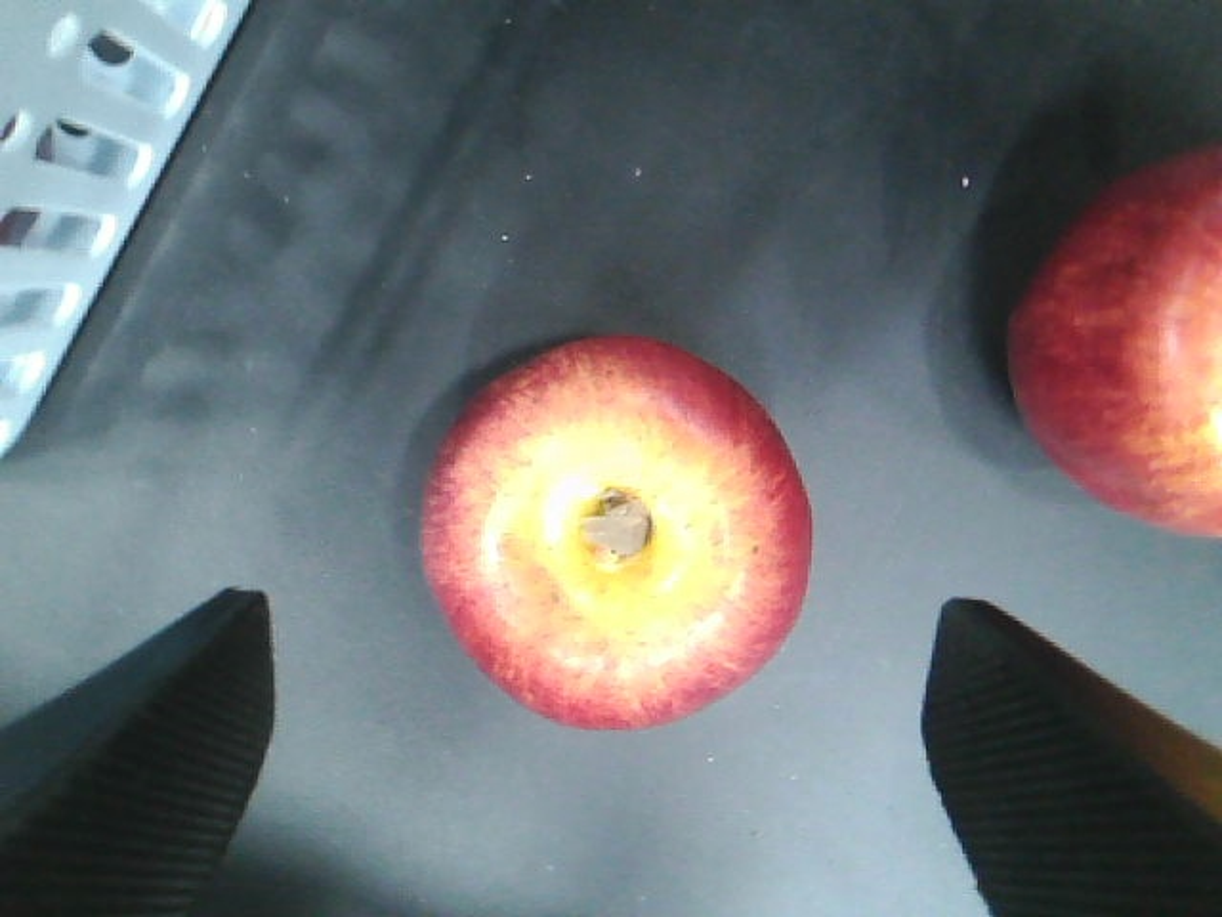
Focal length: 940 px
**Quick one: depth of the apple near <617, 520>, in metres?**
about 0.170 metres

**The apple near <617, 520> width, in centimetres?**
about 7.4 centimetres

